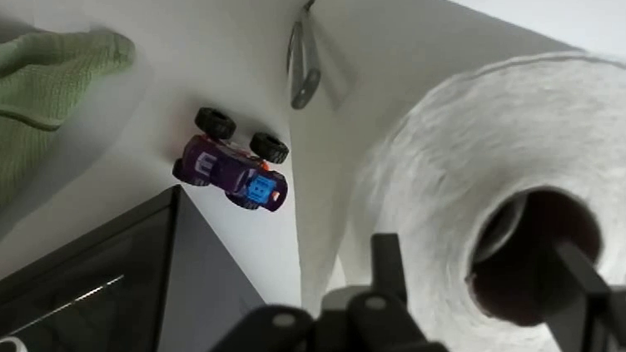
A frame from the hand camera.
Between pixel <598, 32> and pixel <462, 268>, the lens is nearest to pixel <462, 268>.
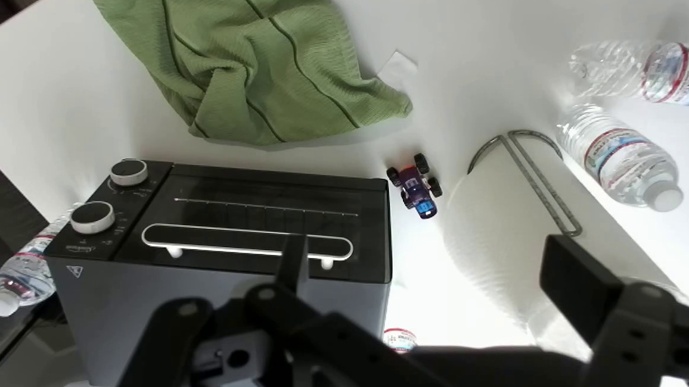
Between pixel <485, 148> and pixel <305, 383>, the lens is nearest to pixel <305, 383>.
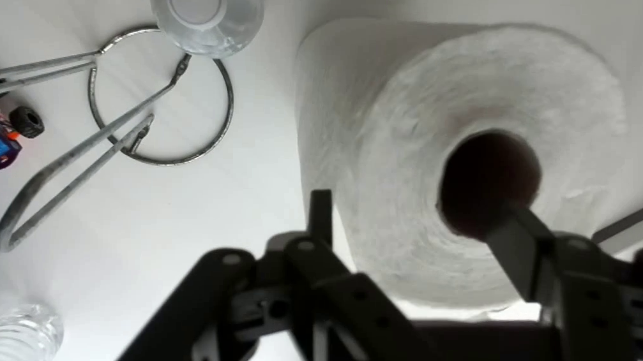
Between pixel <615, 139> and pixel <633, 232>, the lens is nearest to pixel <615, 139>.
